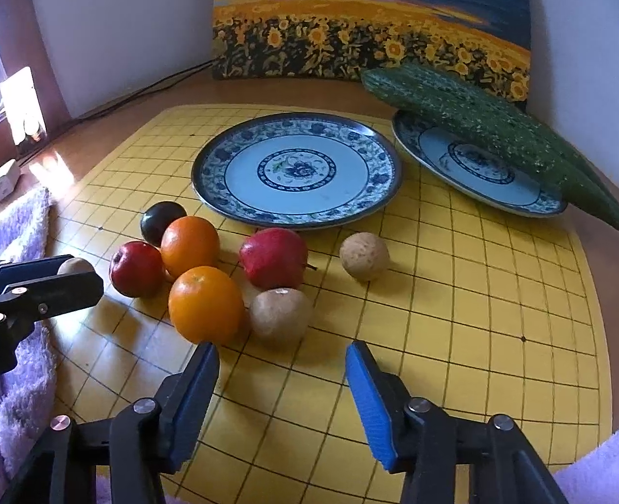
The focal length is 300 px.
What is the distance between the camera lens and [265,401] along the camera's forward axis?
0.348 feet

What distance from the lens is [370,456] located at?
0.301 ft

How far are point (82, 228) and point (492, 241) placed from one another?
0.917 ft

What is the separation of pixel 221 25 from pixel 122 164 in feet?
0.904

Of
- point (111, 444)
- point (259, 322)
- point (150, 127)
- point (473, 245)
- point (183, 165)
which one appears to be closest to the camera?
point (111, 444)

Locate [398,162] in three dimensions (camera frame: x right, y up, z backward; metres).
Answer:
(0.060, 0.059, -0.187)

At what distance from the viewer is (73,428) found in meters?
0.050

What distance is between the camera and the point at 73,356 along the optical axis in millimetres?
111

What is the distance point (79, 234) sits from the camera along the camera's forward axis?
168 millimetres

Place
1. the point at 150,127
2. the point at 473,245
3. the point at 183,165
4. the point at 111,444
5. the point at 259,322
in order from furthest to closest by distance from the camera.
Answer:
1. the point at 150,127
2. the point at 183,165
3. the point at 473,245
4. the point at 259,322
5. the point at 111,444

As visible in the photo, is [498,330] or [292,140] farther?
[292,140]

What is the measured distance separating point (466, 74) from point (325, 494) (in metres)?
0.451

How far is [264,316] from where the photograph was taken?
112 mm

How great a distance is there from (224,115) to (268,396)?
0.267 m

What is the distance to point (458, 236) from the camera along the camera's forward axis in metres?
0.164

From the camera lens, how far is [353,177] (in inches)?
7.56

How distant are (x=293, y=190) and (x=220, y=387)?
0.121m

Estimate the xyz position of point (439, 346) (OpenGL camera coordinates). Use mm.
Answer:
(59, -41, -120)

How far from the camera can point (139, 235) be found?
16.5cm

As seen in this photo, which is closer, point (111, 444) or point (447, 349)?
point (111, 444)

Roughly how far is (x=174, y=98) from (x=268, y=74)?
0.134m

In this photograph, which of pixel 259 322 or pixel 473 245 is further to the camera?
pixel 473 245

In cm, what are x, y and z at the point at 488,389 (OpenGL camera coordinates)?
(8.1, -5.8, -10.5)
